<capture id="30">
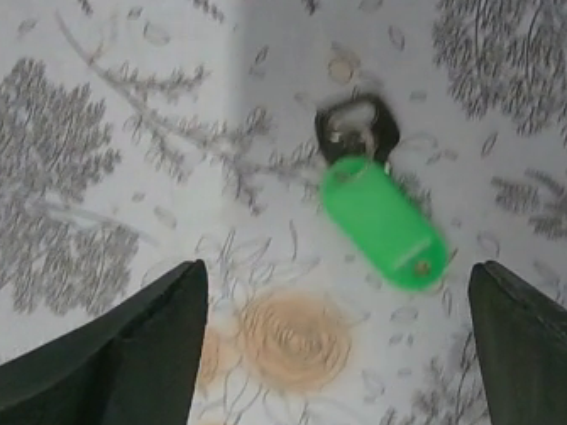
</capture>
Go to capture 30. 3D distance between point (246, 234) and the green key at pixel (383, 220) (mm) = 46
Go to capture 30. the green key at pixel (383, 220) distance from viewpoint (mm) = 204
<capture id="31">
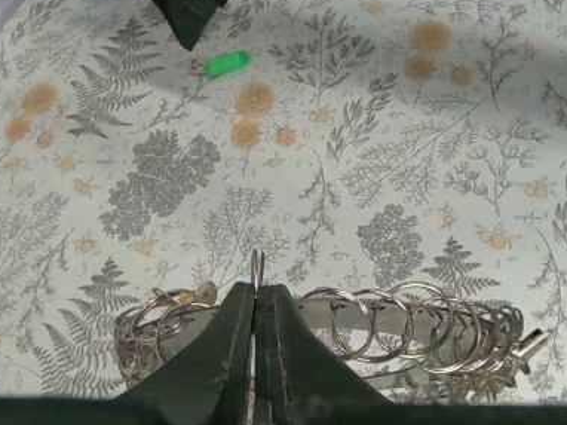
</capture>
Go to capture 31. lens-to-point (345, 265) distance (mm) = 484
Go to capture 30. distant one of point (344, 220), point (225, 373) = point (225, 373)
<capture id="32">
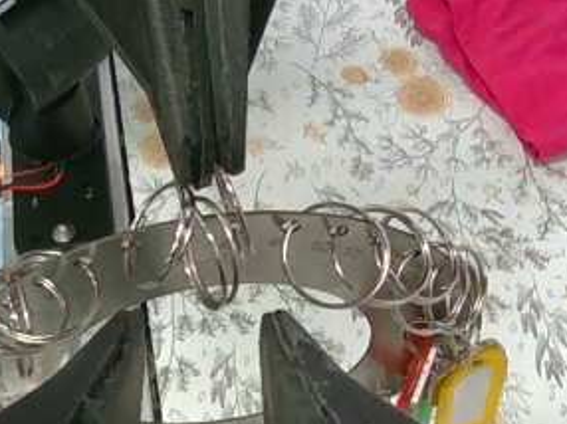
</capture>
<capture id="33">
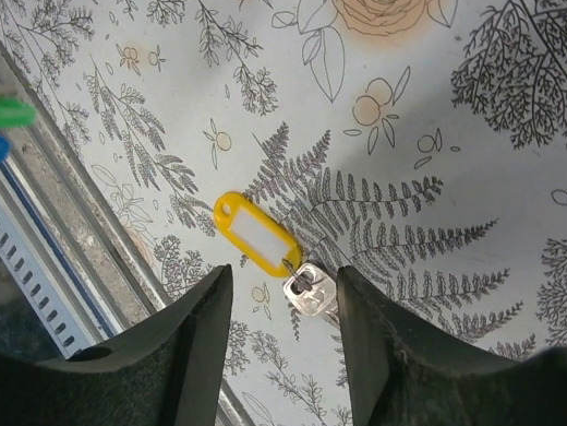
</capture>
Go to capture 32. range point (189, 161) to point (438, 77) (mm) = 511
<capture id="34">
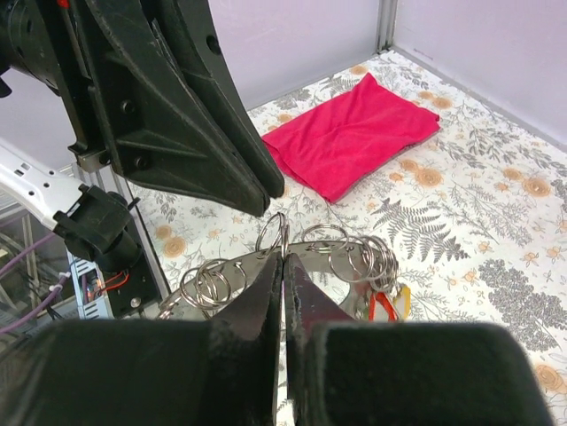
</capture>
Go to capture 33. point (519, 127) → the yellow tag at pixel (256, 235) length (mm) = 111
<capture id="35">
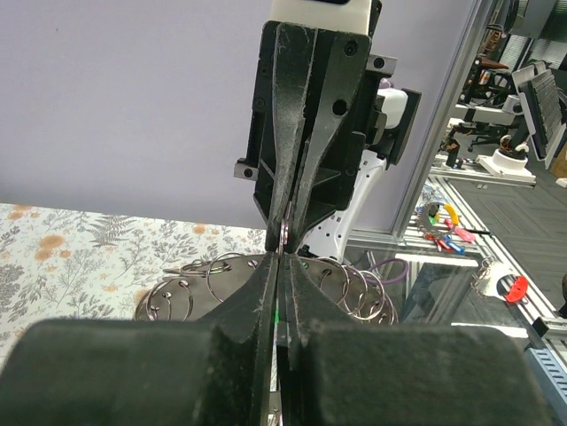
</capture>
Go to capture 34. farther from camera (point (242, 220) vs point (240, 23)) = point (240, 23)
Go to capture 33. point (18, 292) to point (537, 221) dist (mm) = 341
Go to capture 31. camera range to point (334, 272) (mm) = 482
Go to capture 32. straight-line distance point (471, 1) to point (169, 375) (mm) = 385
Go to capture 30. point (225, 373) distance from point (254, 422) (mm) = 21
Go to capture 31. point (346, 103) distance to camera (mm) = 551
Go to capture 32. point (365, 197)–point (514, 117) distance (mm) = 128
